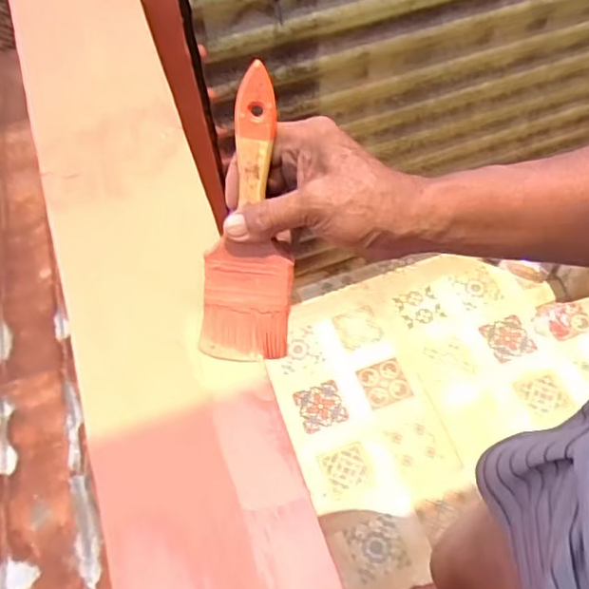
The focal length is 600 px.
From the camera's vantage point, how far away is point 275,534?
37.9 cm

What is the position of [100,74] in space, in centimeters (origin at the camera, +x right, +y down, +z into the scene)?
(-19.6, -22.2, 60.7)

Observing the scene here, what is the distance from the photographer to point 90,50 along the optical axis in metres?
0.617

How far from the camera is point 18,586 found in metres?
1.465

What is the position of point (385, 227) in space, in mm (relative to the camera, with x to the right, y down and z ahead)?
(58, -43, 387)

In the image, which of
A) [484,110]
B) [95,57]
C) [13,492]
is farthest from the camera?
[13,492]

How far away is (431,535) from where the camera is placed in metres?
1.272

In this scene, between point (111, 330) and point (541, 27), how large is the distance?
983mm

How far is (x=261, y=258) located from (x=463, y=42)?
814mm

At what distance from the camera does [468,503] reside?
1.286 meters

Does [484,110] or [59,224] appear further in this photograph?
[484,110]

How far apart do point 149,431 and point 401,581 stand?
99.1 centimetres

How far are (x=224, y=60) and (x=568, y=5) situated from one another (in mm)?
629

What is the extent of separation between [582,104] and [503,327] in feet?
1.771

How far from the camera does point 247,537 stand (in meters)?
0.379

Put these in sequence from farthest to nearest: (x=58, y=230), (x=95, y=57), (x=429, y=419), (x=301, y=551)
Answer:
(x=429, y=419) → (x=95, y=57) → (x=58, y=230) → (x=301, y=551)

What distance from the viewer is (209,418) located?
0.421 metres

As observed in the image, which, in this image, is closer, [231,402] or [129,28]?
[231,402]

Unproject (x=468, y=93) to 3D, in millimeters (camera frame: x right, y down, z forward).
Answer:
(336, -387, 1159)

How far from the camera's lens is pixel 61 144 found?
0.562 m

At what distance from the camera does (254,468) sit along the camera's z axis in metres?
0.399

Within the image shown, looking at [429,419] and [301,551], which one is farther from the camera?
[429,419]

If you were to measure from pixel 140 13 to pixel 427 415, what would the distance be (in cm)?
105.8
